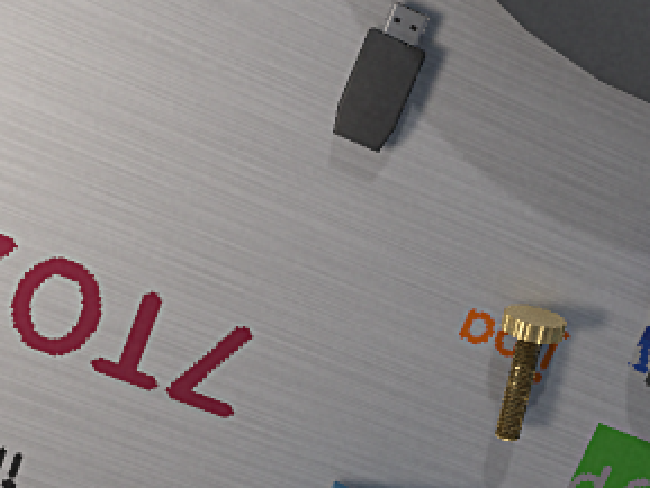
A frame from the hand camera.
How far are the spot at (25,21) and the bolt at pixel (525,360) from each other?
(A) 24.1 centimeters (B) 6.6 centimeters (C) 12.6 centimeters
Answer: C
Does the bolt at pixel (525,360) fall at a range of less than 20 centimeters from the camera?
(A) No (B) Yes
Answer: A
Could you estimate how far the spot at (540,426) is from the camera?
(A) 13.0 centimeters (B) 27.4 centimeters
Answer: B
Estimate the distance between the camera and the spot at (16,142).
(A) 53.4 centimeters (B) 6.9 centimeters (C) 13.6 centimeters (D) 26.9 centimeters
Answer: D
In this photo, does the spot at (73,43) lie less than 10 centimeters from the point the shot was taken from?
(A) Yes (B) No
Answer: B
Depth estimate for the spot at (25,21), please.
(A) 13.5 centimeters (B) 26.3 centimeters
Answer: B
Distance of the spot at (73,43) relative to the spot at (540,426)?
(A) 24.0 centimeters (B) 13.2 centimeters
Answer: B
